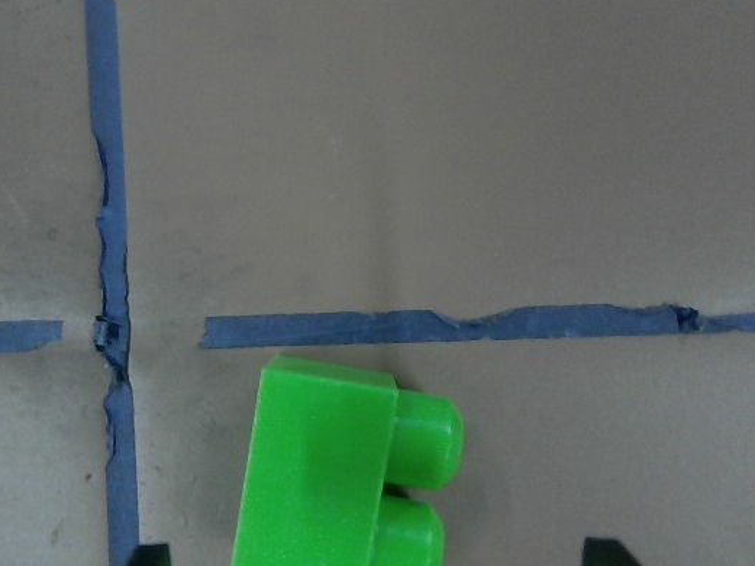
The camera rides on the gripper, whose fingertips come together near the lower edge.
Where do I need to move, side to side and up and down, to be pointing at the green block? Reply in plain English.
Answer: Approximately 0.8 cm to the left and 2.5 cm up.
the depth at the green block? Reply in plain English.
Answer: Approximately 18.0 cm.
